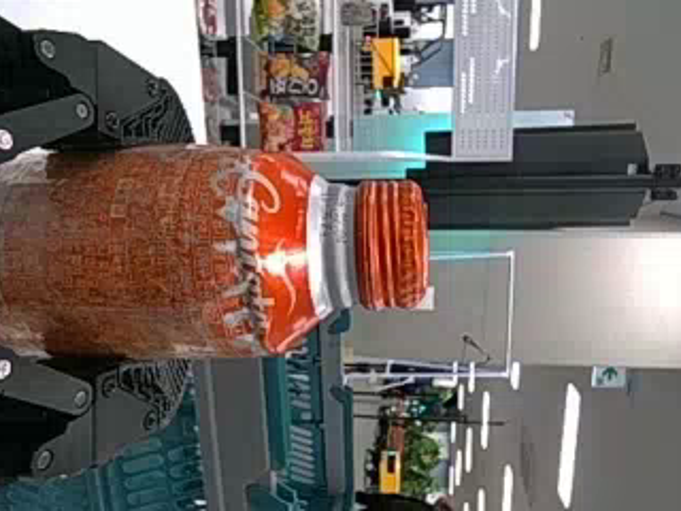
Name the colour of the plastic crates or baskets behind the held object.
Teal
Any idea how far the orange bottle @ (139, 252) is from the point at (492, 201)? Round it.
About 153cm.
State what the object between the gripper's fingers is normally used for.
Holding a drink
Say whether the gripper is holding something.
Yes, the gripper is holding a bottle.
From the camera's point of view, is the point at (665, 443) more than 700cm away? (yes/no)
No.
State how much farther from the camera the point at (258, 107) is than the orange bottle @ (139, 252). Round it.
About 133cm.
